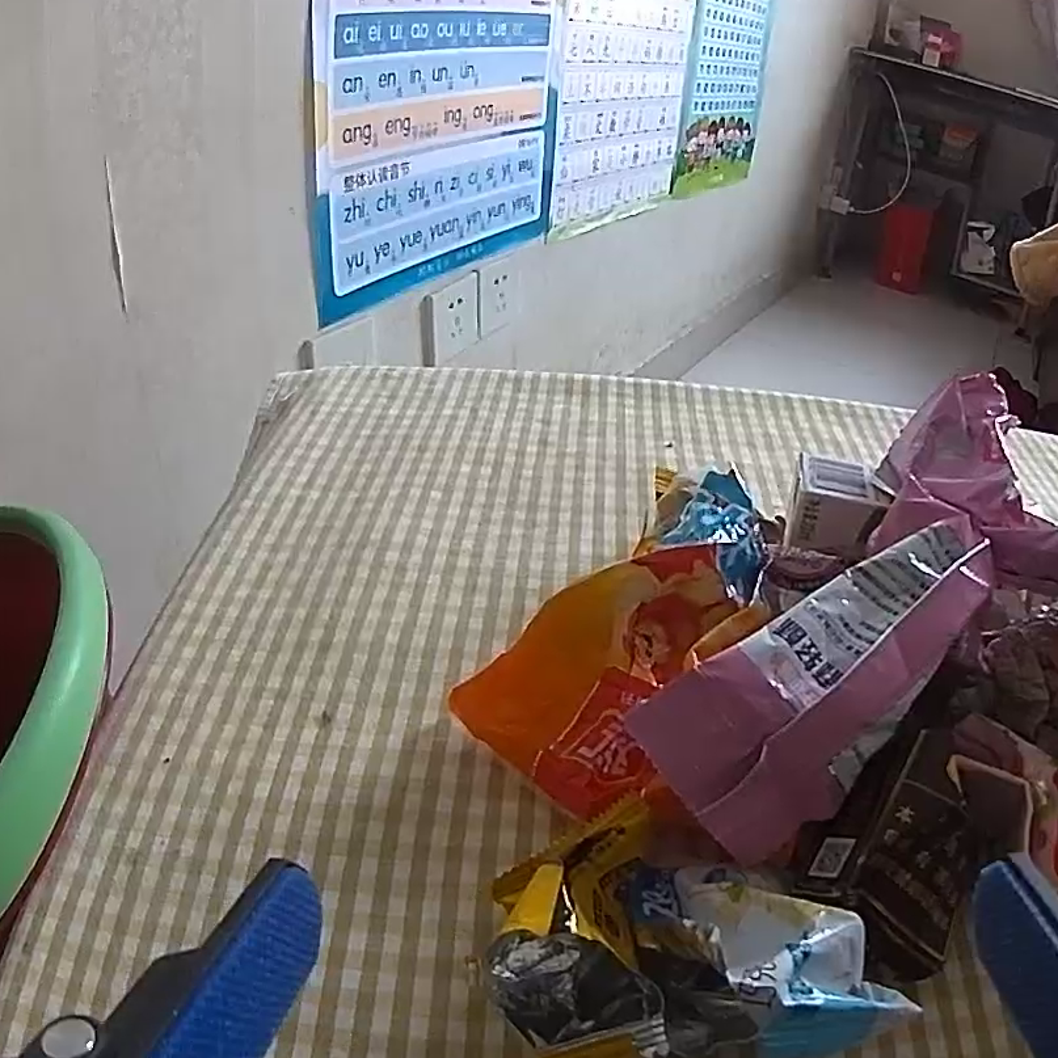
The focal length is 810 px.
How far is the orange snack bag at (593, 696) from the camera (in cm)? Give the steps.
True span: about 8.8 cm
Endpoints: (517, 768), (721, 578)
Span in the image = sqrt((721 - 517)^2 + (768 - 578)^2) = 279 px
Depth = focal length * true span / span in the image = 810 * 8.8 / 279 = 25.5 cm
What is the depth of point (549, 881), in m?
0.184
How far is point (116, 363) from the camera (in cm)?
46.2
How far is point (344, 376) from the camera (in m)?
0.451
